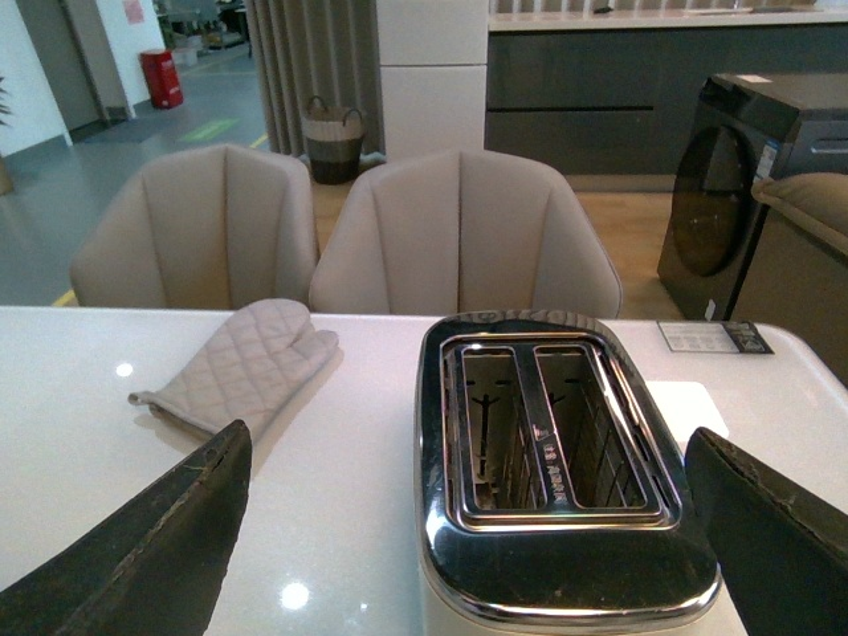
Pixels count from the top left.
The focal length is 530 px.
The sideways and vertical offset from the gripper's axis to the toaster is sixty millimetres to the right and one hundred fifty-two millimetres down.
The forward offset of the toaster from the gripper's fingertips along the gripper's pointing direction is one hundred three millimetres.
